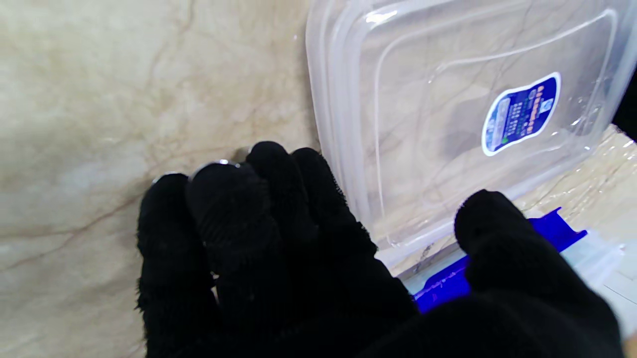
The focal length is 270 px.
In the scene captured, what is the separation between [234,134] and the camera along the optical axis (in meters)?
0.102

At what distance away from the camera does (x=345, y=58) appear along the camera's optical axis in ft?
0.347

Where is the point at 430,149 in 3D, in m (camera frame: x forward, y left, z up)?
(0.154, -0.064, 0.017)

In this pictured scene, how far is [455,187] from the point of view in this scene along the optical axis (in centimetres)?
18.4

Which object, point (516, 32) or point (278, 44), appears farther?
point (516, 32)

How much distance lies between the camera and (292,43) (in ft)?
0.314

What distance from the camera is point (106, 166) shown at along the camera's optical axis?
0.089 m

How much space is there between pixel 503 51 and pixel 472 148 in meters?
0.056

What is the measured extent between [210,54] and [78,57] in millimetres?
34

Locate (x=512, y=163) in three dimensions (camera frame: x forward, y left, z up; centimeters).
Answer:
(20.3, -14.7, 1.1)

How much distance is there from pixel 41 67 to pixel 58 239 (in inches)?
2.26

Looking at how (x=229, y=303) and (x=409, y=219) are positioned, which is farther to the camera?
(x=409, y=219)

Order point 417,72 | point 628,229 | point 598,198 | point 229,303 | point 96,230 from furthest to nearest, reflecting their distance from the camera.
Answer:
point 628,229
point 598,198
point 417,72
point 96,230
point 229,303

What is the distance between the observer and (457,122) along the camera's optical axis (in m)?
0.154

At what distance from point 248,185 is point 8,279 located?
0.093 meters

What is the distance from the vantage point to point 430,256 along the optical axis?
0.213 m

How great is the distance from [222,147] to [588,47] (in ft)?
0.787

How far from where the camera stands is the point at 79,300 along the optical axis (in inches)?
4.18

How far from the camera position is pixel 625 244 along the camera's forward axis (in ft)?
1.895

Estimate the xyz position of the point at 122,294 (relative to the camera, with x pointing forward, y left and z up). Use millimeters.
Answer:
(113, 82, -49)

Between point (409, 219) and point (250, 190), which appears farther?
point (409, 219)

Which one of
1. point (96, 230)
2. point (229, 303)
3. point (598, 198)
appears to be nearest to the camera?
point (229, 303)

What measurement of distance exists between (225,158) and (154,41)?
4.3 cm
